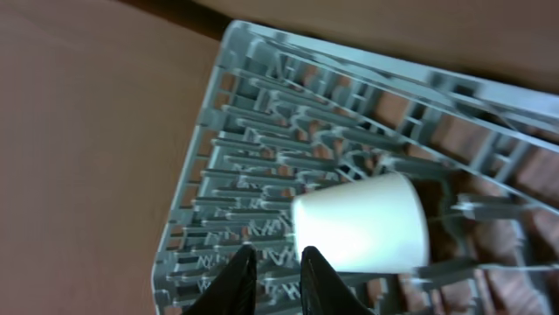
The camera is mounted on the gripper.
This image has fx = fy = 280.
spatial distance the surface at (134, 255) to the surface at (514, 205) ... 60.6 centimeters
the surface at (134, 255) distance from lens ... 56.5 centimeters
closer one (the surface at (514, 205), the surface at (66, 153)) ... The surface at (514, 205)
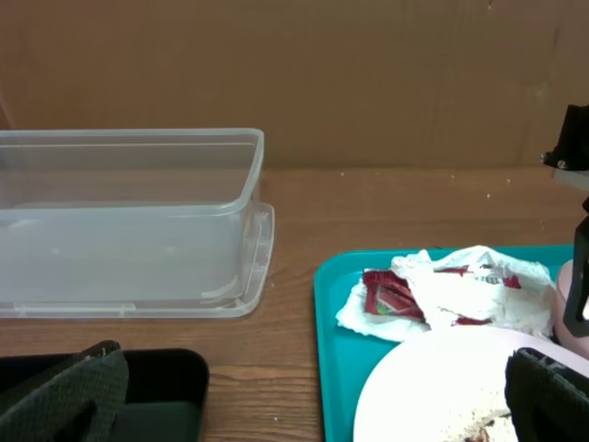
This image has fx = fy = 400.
spatial distance the surface at (192, 116) to the surface at (230, 92) ... 6.8 centimeters
the surface at (66, 296) distance from lens ... 36.0 centimeters
closer one (the surface at (539, 257), the surface at (385, 334)) ... The surface at (385, 334)
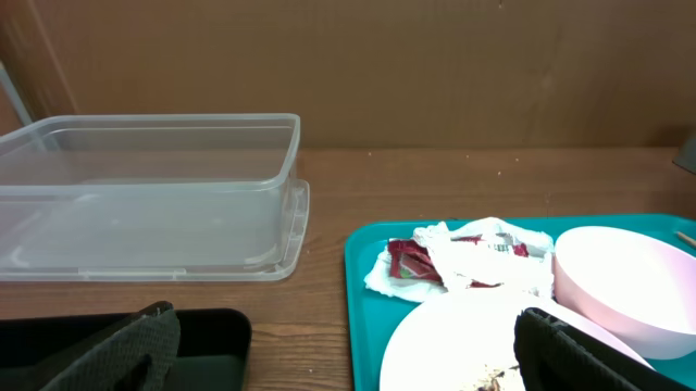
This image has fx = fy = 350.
spatial distance the surface at (101, 288) to the surface at (277, 178) ... 20.0 centimeters
the surface at (315, 25) distance from lens ... 51.7 centimeters
closer one (the surface at (74, 127), the surface at (125, 254)) ... The surface at (125, 254)
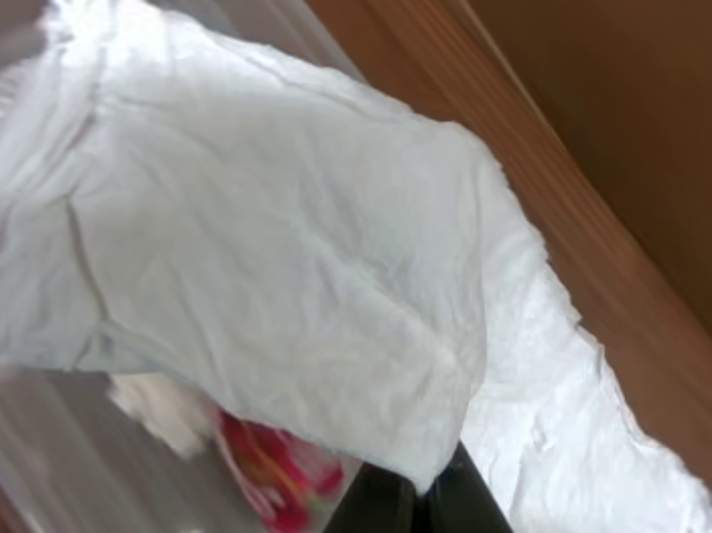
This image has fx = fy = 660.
spatial distance the surface at (473, 467) to the surface at (644, 270) ... 36.4 centimeters
the surface at (500, 529) distance from lens ... 6.6 centimeters
closer one (the surface at (473, 467), the surface at (262, 31)) ... The surface at (473, 467)
